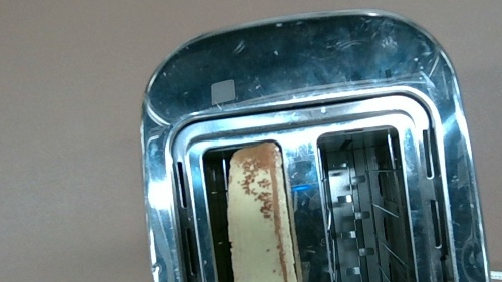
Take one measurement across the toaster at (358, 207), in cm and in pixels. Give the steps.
Real size ≈ 15.0 cm
Endpoints: (149, 239), (477, 190)
Size in pixels = √((477 - 149)² + (239 - 190)²) = 332 px
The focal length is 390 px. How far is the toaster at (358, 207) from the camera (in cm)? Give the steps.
Depth = focal length × real size / size in pixels = 390 × 15.0 / 332 = 17.6 cm
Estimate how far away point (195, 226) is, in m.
0.177
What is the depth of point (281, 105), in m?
0.170
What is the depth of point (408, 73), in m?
0.167
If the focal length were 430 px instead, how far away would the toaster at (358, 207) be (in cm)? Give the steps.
Depth = focal length × real size / size in pixels = 430 × 15.0 / 332 = 19.4 cm
